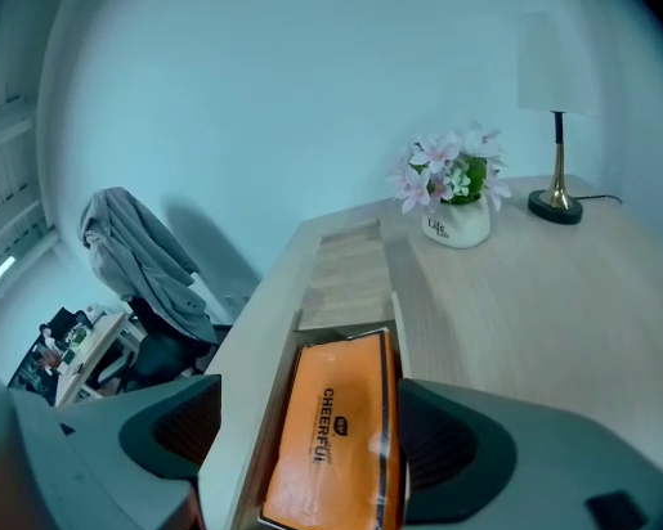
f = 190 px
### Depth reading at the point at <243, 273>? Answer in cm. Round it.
90

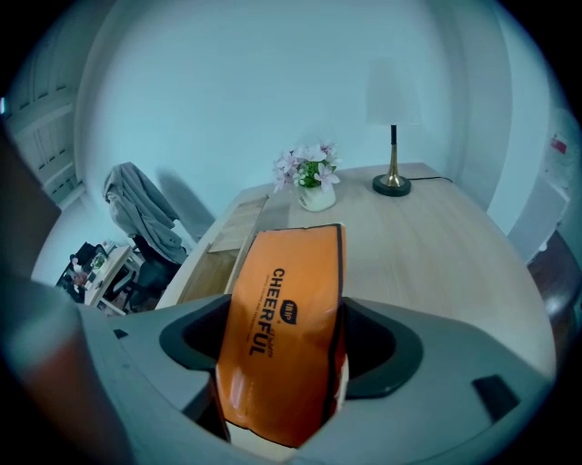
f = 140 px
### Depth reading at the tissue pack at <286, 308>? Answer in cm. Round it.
8

